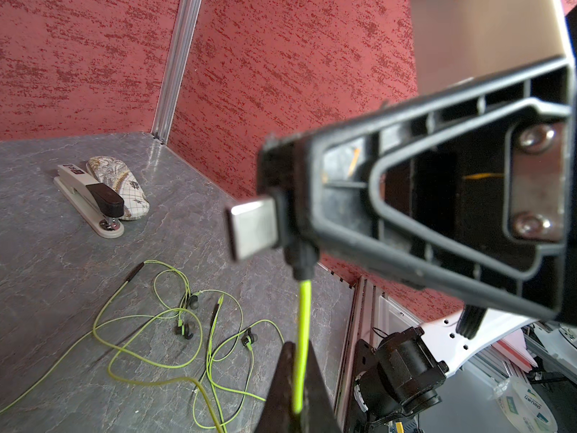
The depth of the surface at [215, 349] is thirty-six centimetres.
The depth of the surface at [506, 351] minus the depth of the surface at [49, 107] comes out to nineteen centimetres.
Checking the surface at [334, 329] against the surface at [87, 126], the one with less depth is the surface at [334, 329].
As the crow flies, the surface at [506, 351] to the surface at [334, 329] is fifty-nine centimetres.
